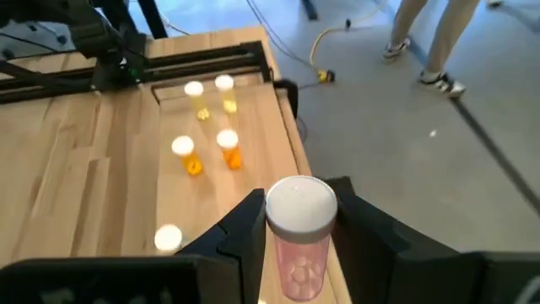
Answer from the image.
Input: If you measured from the camera, would the surface at x=82, y=108 or the pink bottle at x=300, y=252 be closer?
A) the pink bottle at x=300, y=252
B) the surface at x=82, y=108
Output: A
Input: Which is further off, the surface at x=436, y=180 or the white cap at x=301, y=205?
A) the surface at x=436, y=180
B) the white cap at x=301, y=205
Output: A
Input: The surface at x=407, y=75 nearer to the lens than the surface at x=341, y=197?
A) Yes
B) No
Output: B
